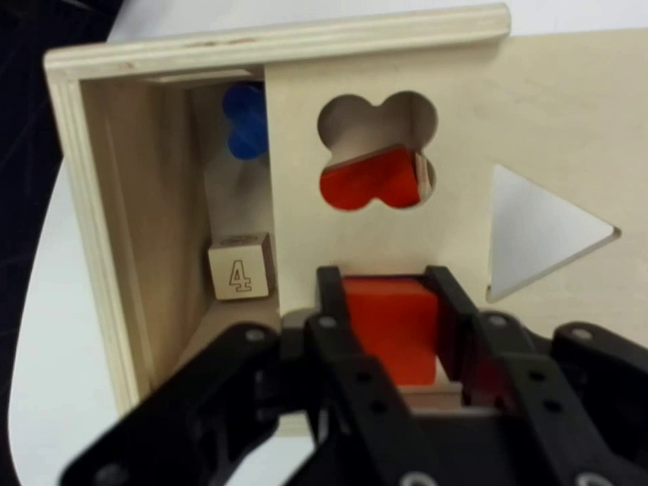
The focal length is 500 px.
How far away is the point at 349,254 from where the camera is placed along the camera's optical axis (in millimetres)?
177

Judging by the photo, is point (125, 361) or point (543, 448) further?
point (125, 361)

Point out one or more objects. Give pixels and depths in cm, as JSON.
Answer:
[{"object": "blue block", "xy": [247, 123], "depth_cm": 23.8}, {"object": "red-orange block", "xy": [395, 331], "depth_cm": 15.7}, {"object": "numbered wooden cube", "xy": [239, 273], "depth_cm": 27.5}]

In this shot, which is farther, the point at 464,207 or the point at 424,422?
the point at 464,207

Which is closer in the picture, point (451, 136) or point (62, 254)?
point (451, 136)

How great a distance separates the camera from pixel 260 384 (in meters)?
0.114

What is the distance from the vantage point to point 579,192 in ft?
0.567

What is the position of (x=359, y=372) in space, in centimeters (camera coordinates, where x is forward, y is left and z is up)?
(9.9, -0.7, -2.6)

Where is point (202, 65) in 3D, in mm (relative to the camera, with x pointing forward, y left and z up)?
(148, 37, 54)

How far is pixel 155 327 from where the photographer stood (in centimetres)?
19.3

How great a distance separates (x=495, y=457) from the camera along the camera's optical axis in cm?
8.7

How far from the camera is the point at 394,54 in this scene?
0.156 meters

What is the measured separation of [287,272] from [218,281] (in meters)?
0.108

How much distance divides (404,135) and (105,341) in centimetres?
18.8

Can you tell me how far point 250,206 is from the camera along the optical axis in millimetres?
296

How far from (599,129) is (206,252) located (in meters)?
0.198

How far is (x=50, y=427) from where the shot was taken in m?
0.343

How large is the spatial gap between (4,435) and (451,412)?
149.3 cm
